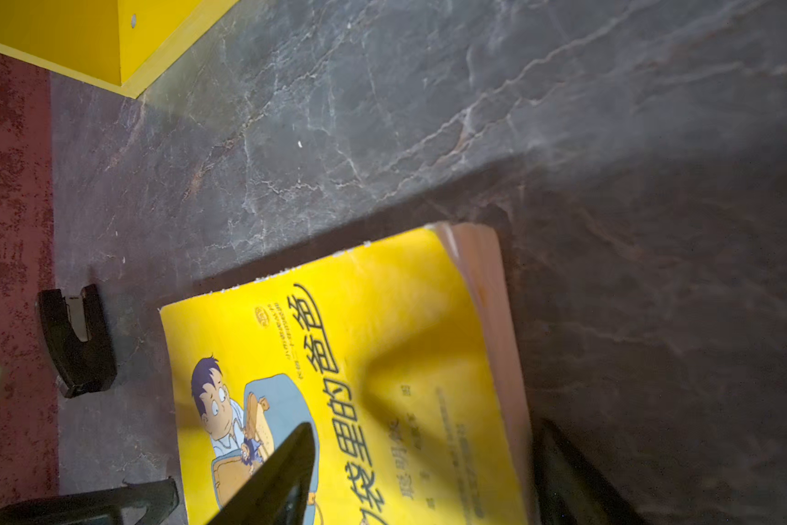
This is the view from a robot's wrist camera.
1. How far back from the lens is the yellow cartoon book located at (368, 344)? Tell me briefly.
Roughly 3.9 inches from the viewpoint.
2. The yellow cartoon book located at (368, 344): lateral and vertical shift needed to align the TCP? Tell me briefly.
Correction is 0.6 inches to the left and 0.8 inches up.
